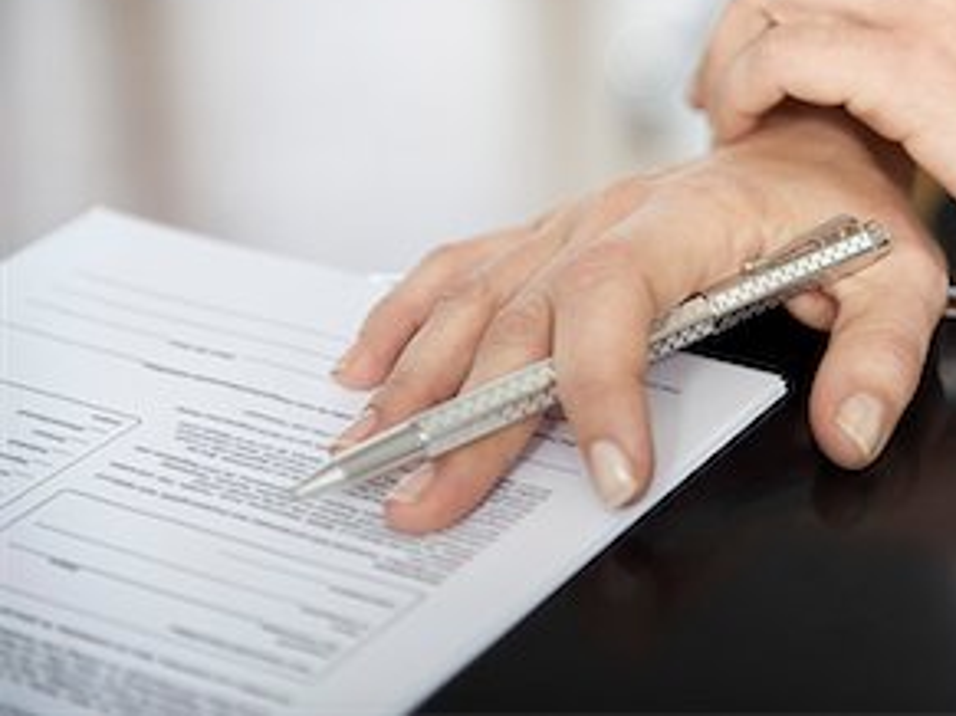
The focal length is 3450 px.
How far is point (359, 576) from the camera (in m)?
0.634
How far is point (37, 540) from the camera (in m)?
0.645
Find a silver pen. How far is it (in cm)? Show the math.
Pixel: (661, 343)
Edge pixels: (294, 494), (885, 231)
Size in the image = sqrt((885 - 294)^2 + (494 - 231)^2) = 647 px
Actual size: about 13.2 cm
Distance from the camera = focal length * actual size / size in the image = 3450 * 13.2 / 647 = 70.4 cm
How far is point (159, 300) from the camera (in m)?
0.732
